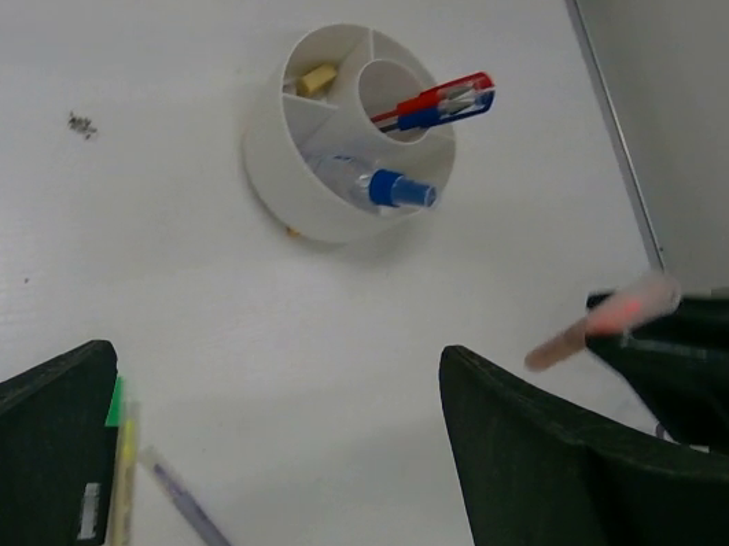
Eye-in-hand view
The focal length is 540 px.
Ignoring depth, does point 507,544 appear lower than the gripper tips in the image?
yes
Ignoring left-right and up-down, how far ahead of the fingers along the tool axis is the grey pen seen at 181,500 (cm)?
3.7 centimetres
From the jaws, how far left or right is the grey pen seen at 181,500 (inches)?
left by 2.7 inches
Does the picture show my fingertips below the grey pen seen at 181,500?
no
